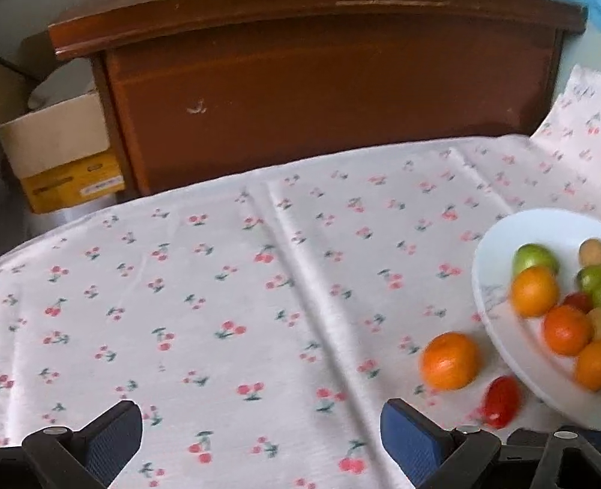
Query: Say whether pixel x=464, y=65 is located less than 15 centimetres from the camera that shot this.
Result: Nope.
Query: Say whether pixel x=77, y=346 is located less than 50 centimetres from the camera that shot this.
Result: Yep.
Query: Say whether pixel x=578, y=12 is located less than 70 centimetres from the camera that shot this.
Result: Yep.
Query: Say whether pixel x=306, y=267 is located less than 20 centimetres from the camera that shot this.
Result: Nope.
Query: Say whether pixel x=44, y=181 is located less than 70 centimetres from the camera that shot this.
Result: Yep.
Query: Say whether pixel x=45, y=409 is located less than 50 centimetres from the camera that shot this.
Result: Yep.
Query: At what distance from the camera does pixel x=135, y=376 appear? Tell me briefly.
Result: The camera depth at pixel x=135, y=376 is 23.9 centimetres.
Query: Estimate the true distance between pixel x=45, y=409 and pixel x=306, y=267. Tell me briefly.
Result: distance from pixel x=45, y=409 to pixel x=306, y=267 is roughly 19.1 centimetres
